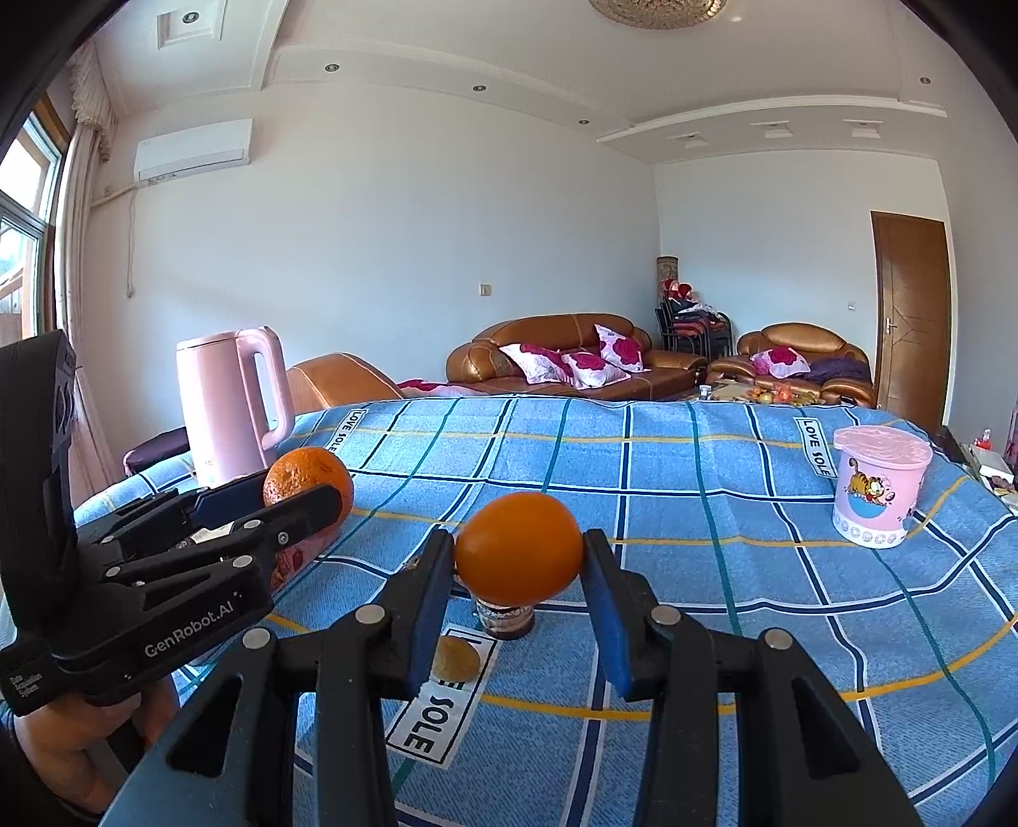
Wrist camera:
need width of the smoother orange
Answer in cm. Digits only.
4
